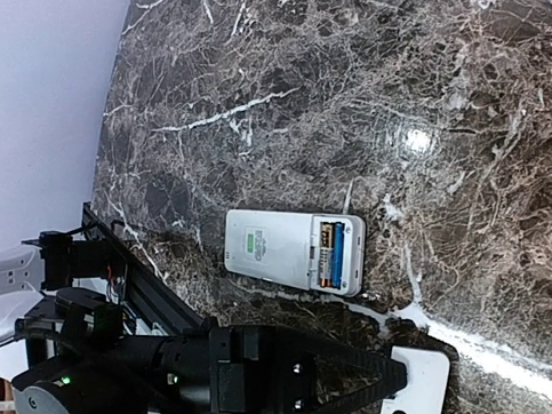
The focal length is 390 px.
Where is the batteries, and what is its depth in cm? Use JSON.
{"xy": [334, 254], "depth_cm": 26.3}
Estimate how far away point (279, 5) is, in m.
0.32
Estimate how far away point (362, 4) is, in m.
0.26
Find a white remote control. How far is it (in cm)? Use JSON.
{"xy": [278, 248], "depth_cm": 29.5}
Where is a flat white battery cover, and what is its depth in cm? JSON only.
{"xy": [421, 395], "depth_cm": 21.3}
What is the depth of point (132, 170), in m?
0.55
